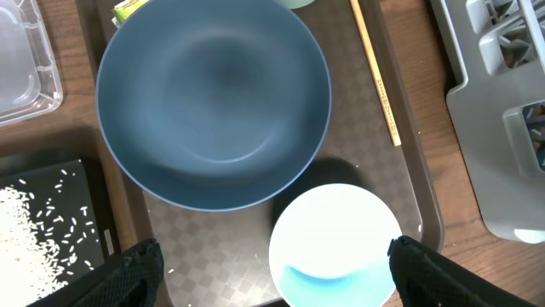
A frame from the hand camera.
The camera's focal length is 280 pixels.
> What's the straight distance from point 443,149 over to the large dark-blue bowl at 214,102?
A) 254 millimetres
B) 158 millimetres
A
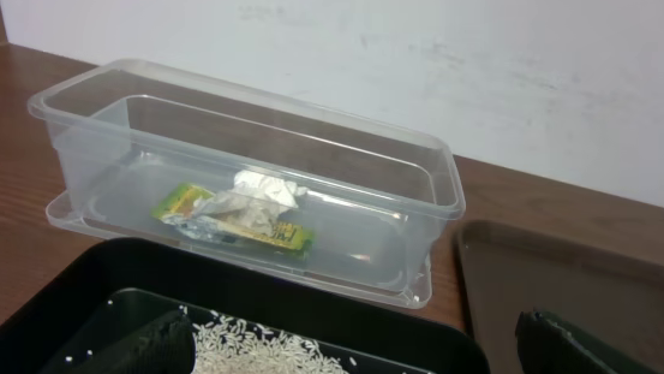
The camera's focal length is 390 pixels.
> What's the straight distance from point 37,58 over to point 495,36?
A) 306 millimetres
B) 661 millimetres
B
